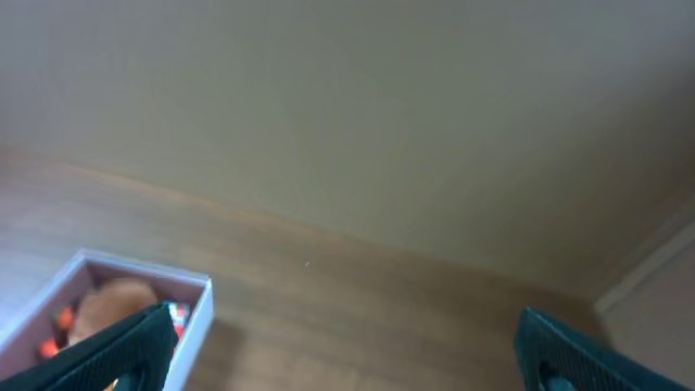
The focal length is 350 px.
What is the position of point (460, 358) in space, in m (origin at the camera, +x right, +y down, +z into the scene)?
(0.196, 0.276, 0.588)

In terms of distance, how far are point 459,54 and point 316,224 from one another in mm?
436

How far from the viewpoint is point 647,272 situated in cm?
66.3

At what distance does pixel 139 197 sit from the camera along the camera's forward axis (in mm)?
738

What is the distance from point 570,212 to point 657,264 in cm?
19.2

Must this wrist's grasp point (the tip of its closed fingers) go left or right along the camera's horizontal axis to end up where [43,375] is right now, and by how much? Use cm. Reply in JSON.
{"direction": "left", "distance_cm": 5.1}

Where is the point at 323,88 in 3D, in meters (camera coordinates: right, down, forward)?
(-0.035, -0.178, 0.591)

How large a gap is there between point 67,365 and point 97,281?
0.579 meters

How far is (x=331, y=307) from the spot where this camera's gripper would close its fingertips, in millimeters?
548

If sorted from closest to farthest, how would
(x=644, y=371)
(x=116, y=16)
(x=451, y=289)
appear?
(x=644, y=371) → (x=116, y=16) → (x=451, y=289)

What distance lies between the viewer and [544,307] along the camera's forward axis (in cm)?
71.8

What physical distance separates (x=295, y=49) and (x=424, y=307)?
50.7 cm

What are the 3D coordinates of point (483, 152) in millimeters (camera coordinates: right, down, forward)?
(241, -72, 608)

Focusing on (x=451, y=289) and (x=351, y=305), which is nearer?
(x=351, y=305)

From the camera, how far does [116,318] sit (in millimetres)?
452

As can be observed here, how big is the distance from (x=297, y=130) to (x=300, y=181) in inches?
4.44

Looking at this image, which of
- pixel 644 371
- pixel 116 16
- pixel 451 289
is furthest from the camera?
pixel 451 289

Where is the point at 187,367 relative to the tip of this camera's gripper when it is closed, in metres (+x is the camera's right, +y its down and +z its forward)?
(-0.214, 0.202, 0.382)

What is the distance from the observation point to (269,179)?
72.2 cm

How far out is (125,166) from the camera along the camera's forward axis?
76.6 cm

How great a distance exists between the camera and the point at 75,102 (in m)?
0.693

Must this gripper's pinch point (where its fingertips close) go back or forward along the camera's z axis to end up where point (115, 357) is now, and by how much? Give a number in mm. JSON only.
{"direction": "back", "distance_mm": 23}

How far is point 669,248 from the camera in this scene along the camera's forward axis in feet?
2.081

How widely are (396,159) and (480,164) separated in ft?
0.483

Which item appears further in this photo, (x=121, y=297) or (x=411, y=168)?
(x=411, y=168)

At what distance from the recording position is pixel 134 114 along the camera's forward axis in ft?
2.252

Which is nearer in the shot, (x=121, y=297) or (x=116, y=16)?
(x=121, y=297)
